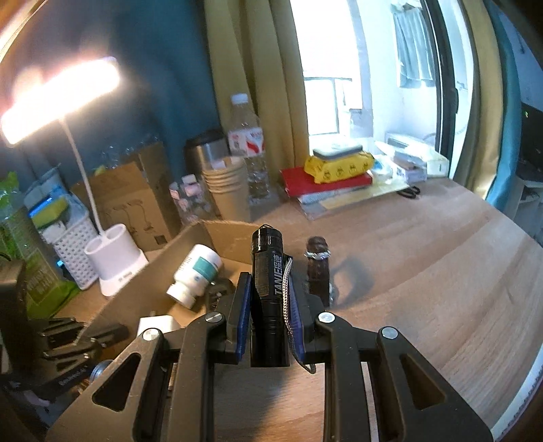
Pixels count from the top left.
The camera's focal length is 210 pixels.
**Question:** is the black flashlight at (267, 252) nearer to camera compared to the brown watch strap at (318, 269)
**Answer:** Yep.

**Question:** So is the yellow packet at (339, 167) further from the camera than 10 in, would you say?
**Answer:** Yep.

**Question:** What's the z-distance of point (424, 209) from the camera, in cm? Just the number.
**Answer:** 31.7

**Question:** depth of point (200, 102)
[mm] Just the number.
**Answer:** 346

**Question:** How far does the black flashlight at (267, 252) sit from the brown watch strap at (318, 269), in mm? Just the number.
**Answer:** 90

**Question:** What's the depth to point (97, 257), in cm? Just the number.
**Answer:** 25.4

